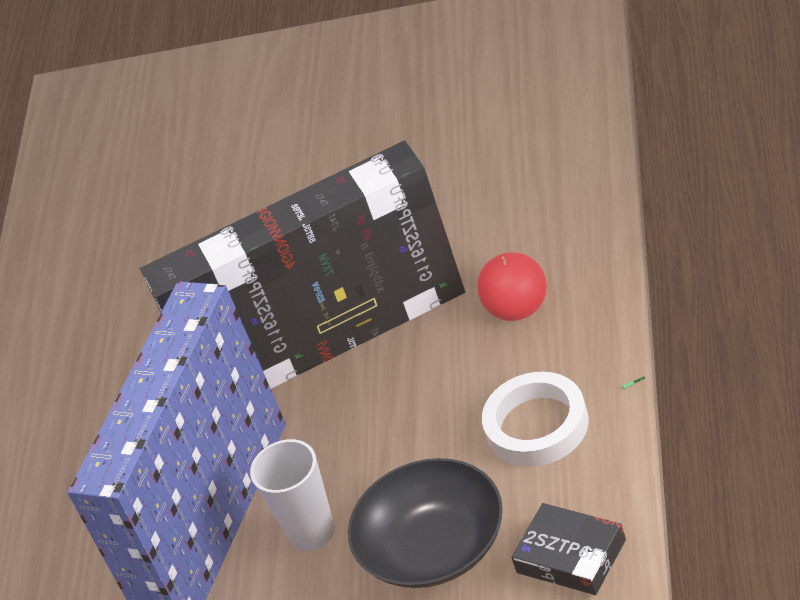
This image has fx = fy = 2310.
the depth at the bowl located at column 425, row 522? 2.28 m
Answer this for the image: the cup located at column 294, row 492 closer to the camera than the spot at column 110, row 101? Yep
What's the depth to the box located at column 326, row 263? 2.39 m
